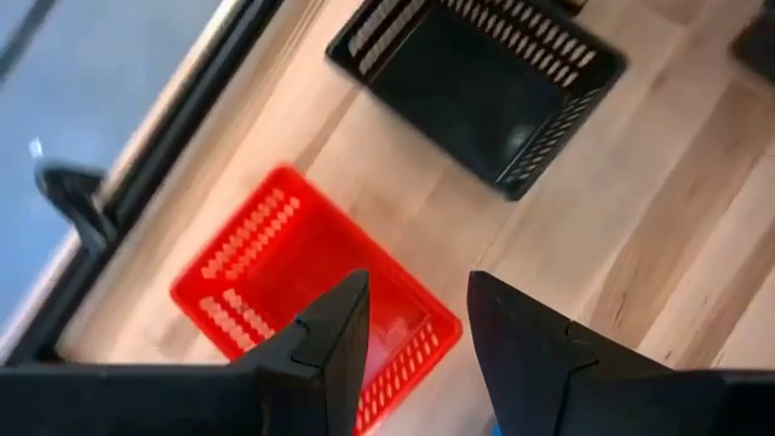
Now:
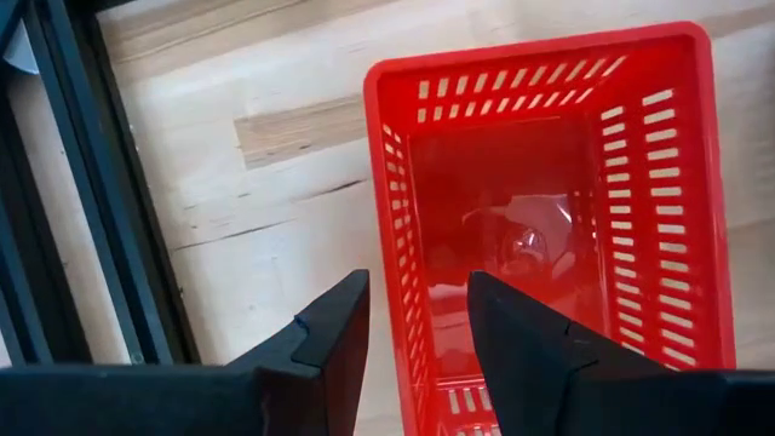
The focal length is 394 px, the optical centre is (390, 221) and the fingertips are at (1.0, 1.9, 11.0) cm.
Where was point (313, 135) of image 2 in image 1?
[188, 333]
